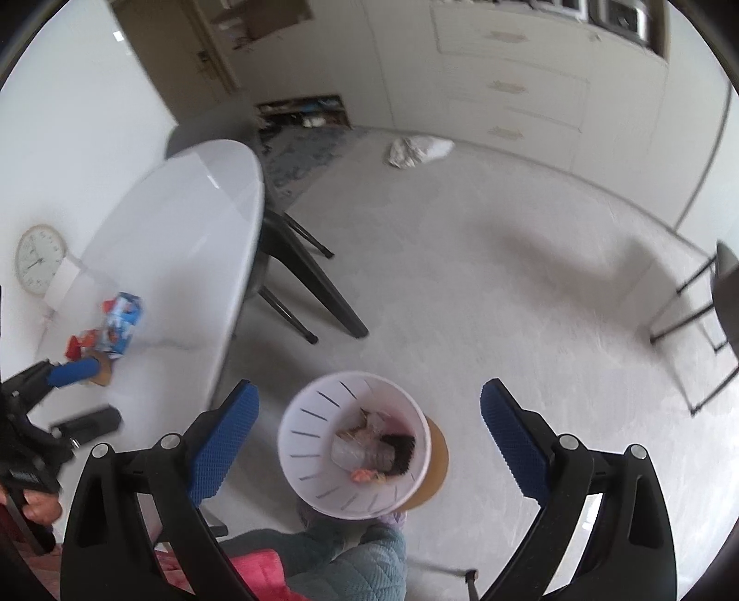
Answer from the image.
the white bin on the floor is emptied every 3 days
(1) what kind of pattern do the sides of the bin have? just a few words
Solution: rows of narrow slots
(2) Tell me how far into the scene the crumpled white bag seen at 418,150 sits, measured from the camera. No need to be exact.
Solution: Around 1456 millimeters.
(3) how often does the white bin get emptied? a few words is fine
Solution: every 3 days
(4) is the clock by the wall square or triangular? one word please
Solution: round
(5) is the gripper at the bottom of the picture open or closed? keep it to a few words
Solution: open, jaws wide apart
